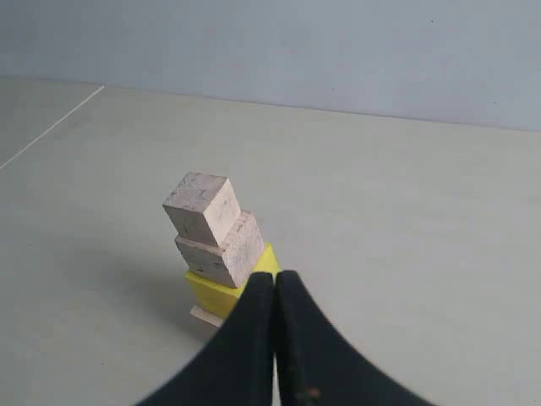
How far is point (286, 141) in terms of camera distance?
0.719m

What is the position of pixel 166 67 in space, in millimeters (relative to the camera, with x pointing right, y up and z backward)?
(-212, 249, -872)

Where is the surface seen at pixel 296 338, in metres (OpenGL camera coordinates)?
(0.005, -0.030, -0.082)

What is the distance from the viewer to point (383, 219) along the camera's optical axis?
0.554 meters

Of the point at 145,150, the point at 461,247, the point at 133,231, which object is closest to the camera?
the point at 461,247

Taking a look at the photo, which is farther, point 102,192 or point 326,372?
point 102,192

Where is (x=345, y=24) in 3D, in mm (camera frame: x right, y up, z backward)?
(115, 244, -631)

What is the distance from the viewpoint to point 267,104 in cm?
81.6

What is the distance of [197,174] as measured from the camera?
1.110ft

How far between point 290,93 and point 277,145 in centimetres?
12.0

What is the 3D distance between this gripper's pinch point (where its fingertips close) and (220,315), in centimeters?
30.3

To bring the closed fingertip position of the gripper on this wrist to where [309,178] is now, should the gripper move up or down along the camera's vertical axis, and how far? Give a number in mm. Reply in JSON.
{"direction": "up", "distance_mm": 46}

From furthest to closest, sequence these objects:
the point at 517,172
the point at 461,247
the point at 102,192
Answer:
the point at 102,192 → the point at 517,172 → the point at 461,247

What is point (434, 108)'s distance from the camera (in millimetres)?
665

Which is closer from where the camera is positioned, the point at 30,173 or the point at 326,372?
the point at 326,372

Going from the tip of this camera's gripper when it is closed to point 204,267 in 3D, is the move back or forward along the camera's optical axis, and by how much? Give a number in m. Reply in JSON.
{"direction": "forward", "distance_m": 0.236}

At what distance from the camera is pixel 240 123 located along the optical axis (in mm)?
784

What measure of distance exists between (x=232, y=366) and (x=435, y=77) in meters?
0.641

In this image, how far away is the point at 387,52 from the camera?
2.076 feet

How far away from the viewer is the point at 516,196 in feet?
1.768

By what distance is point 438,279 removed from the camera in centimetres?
47.6

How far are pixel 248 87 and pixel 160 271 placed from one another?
40.8 centimetres

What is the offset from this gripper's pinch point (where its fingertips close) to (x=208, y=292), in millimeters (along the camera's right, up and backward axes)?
(-56, -62, -258)

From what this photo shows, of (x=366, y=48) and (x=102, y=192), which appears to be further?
(x=102, y=192)

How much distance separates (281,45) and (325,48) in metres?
0.079

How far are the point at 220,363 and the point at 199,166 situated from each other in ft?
2.148

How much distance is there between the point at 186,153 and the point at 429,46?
1.410 feet
